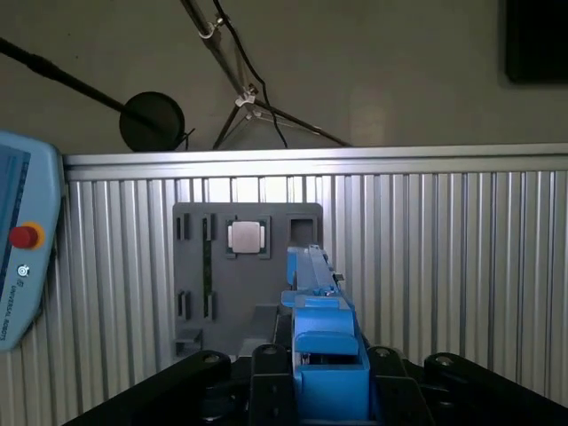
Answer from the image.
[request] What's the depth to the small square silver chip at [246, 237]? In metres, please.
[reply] The camera is 0.469 m from the small square silver chip at [246, 237].
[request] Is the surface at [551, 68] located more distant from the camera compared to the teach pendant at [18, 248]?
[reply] yes
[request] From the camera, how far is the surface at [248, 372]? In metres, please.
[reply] 0.113 m.
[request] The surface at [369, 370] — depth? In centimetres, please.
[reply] It's 10.4 cm away.
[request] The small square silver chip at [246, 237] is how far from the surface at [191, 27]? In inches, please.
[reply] Estimated: 43.0 in.
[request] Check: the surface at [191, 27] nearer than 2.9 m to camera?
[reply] yes
